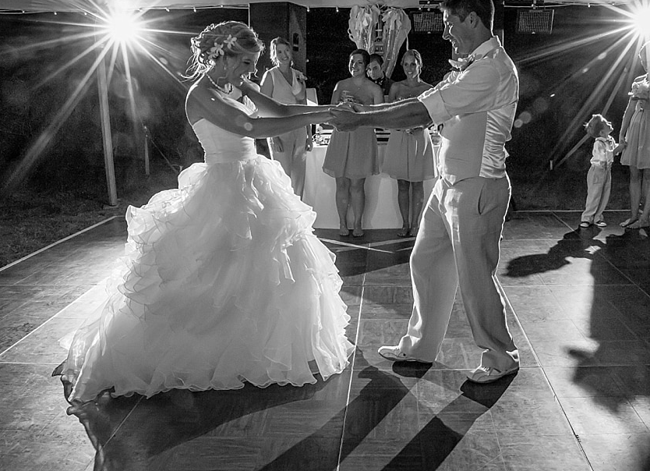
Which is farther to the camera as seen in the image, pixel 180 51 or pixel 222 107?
pixel 180 51

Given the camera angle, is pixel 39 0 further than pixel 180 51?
No

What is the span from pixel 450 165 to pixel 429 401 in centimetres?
100

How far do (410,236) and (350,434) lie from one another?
3.66 m

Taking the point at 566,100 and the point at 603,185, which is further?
the point at 566,100

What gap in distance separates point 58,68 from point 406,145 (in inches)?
244

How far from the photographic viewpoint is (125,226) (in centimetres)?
662

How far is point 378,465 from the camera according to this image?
7.90 feet

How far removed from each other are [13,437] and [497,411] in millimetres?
1863

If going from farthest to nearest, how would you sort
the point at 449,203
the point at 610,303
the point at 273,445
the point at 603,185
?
the point at 603,185 → the point at 610,303 → the point at 449,203 → the point at 273,445

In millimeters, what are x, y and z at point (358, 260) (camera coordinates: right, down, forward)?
(261, 188, 5367)

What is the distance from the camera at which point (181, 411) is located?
2.82m

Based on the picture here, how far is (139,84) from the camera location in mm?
10839

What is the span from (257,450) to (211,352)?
61 centimetres

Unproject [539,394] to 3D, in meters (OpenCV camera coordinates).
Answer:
(0.92, 0.68, 2.95)

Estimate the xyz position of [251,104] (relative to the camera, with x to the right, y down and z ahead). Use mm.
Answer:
(-351, -627, 3451)

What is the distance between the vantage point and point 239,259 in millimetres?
3058

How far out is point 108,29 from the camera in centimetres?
825

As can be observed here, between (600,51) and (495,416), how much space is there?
940 centimetres

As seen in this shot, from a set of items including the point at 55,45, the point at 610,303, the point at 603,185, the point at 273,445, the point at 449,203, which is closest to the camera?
the point at 273,445

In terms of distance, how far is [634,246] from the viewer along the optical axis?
5637 millimetres

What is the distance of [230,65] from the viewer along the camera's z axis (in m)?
3.26

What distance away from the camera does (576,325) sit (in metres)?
3.82
